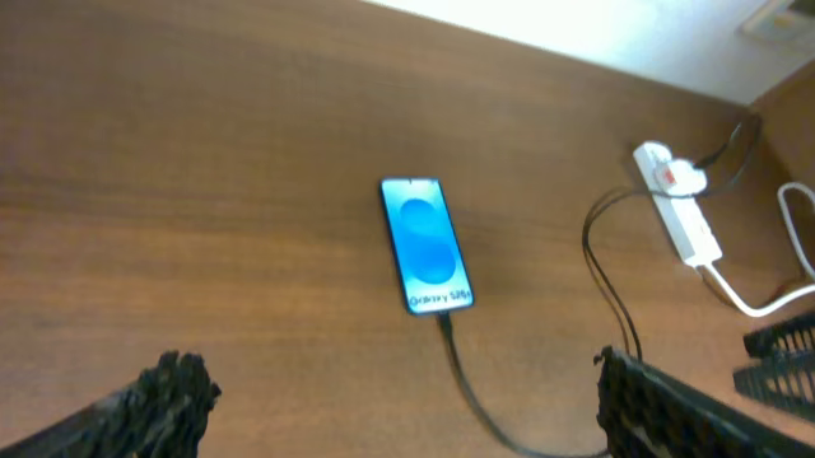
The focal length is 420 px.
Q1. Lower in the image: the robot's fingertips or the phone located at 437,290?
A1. The robot's fingertips.

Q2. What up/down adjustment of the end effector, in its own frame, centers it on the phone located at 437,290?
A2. 6.7 in down.

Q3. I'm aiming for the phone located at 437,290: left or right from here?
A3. right

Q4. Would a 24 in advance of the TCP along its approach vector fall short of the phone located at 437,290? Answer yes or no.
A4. No.

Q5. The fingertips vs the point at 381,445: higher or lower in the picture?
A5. Higher.

